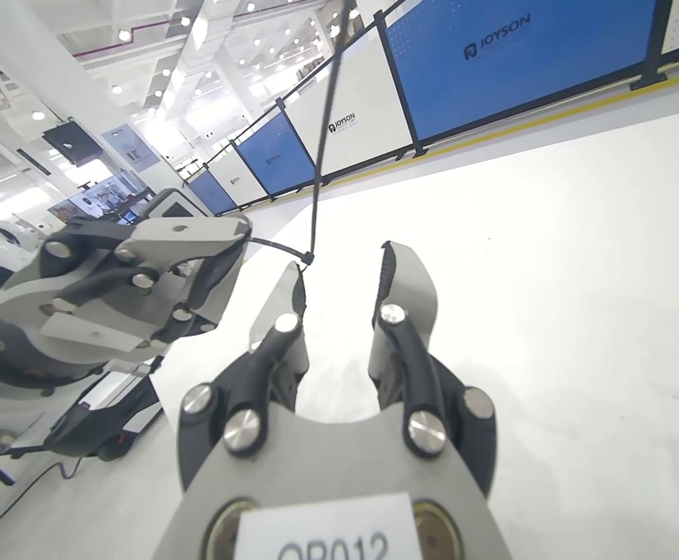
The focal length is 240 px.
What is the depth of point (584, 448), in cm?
13.5
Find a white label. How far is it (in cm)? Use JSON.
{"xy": [375, 527], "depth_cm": 4.2}
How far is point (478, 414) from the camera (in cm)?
6.3
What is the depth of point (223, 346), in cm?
37.8
